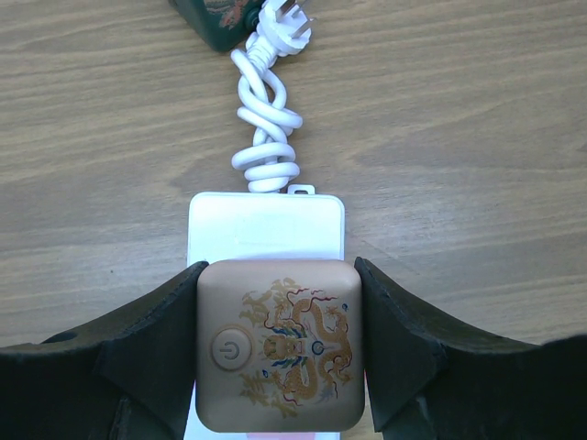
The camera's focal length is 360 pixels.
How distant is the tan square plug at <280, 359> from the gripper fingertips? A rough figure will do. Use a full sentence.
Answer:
The gap between the jaw tips and the tan square plug at <280, 359> is about 4 cm.
